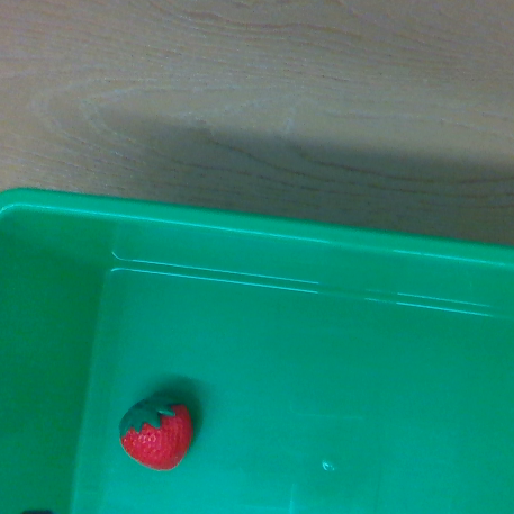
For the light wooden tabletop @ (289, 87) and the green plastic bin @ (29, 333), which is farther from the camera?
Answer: light wooden tabletop
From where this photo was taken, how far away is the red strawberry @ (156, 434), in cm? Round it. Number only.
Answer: 43
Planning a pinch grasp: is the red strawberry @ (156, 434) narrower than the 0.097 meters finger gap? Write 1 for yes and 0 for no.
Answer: 1
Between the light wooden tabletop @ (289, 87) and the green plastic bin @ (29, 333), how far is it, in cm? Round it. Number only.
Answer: 24
